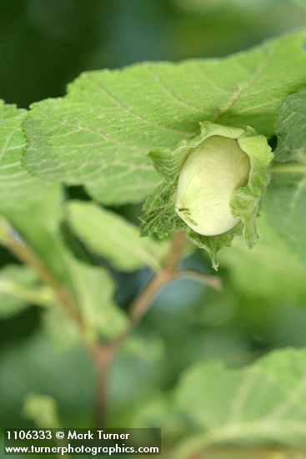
| sensor-to-green nut in husk distance | 0.19 meters. |
